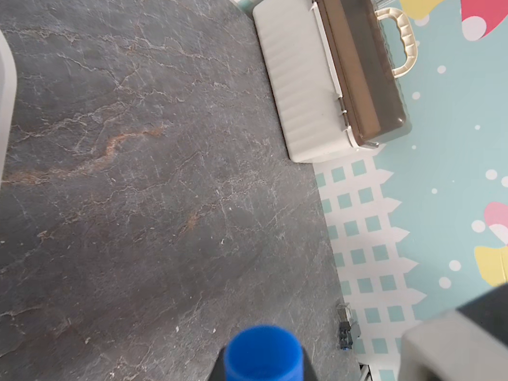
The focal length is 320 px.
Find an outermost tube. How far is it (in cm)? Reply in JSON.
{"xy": [262, 360], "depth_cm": 6.6}
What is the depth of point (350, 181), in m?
0.737
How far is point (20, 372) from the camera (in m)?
0.198
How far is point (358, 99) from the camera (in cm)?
56.2
